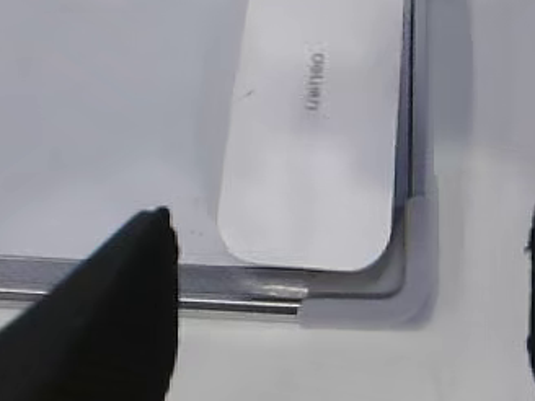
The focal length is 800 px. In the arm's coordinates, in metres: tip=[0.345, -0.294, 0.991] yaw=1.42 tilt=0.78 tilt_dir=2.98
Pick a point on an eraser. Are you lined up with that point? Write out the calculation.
Eraser: pixel (310, 103)
Going straight down, the gripper lands at: (338, 332)
Gap right in the image ≈ -0.011 m
Gap up in the image ≈ 0.077 m
Image right, in the arm's axes = (cos(yaw), sin(yaw)) = (cos(1.42), sin(1.42)) = (0.150, 0.989)
Image up, in the arm's axes = (-sin(yaw), cos(yaw)) = (-0.989, 0.150)
Move = gap right * image right + gap up * image up = -0.011 * (0.150, 0.989) + 0.077 * (-0.989, 0.150) = (-0.078, 0.001) m
Target = tip + move = (0.345, -0.294) + (-0.078, 0.001) = (0.267, -0.293) m
Distance to move = sqrt((-0.078)^2 + 0.001^2) = 0.078 m
Lined up (within 0.02 m)? 0.078 >= 0.02, so no
